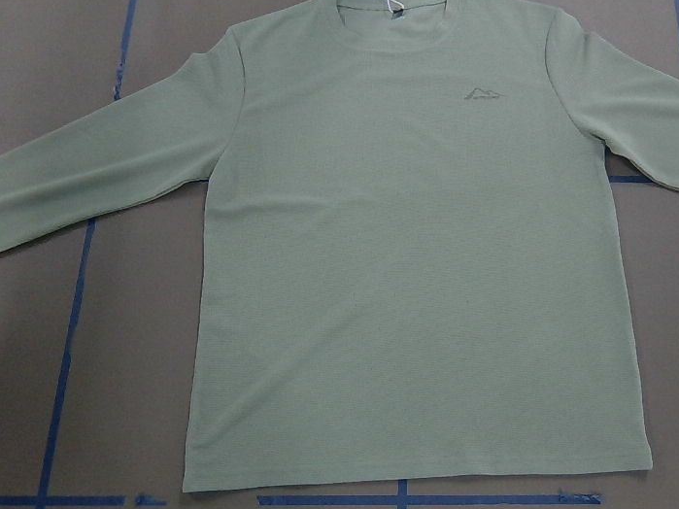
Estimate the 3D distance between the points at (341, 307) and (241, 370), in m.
0.14
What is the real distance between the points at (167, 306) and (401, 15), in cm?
52.1
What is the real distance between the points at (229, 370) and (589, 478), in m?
0.43
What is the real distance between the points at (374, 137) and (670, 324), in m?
0.45
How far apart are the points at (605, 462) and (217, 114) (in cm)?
66.8
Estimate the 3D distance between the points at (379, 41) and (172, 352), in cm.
51.0
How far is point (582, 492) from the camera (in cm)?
76.3
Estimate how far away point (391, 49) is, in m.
0.97
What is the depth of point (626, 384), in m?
0.80
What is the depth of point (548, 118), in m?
0.93
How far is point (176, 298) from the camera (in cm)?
83.6
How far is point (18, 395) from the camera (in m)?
0.79
